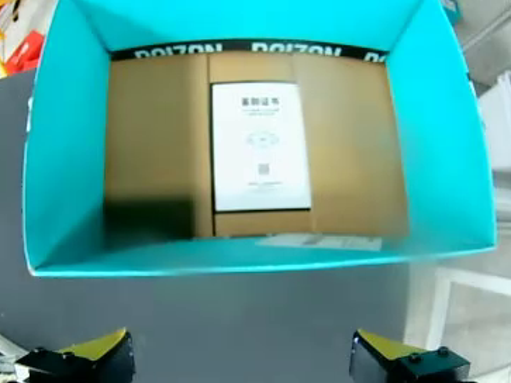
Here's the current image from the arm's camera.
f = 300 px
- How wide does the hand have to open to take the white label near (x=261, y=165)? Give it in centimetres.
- approximately 11.2 cm
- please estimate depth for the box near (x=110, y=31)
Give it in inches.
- approximately 10.8 in
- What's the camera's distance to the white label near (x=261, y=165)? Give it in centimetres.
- approximately 34.7 cm
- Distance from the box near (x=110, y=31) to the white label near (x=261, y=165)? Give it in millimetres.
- approximately 256 mm
